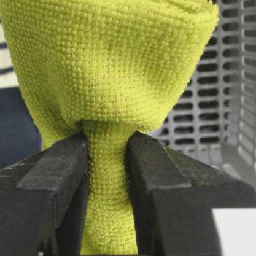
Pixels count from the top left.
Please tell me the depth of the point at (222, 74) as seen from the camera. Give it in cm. about 43 centimetres
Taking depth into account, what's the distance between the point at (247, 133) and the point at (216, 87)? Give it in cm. about 6 centimetres
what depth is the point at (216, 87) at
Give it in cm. about 43 centimetres
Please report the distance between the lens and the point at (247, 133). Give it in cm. about 42 centimetres
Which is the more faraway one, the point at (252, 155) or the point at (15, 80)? the point at (252, 155)
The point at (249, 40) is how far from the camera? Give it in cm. about 38 centimetres
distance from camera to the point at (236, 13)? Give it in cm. about 40 centimetres
